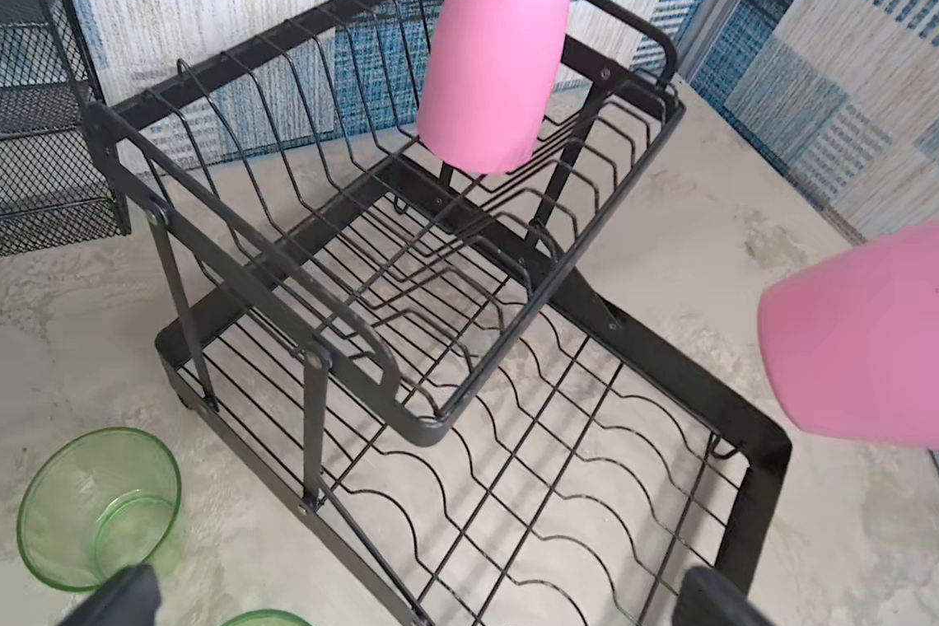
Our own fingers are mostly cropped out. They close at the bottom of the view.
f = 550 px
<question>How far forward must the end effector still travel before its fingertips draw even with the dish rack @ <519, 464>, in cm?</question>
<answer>26.9 centimeters</answer>
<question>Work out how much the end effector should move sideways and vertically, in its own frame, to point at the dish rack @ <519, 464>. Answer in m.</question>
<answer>Right 0.080 meters, down 0.230 meters</answer>
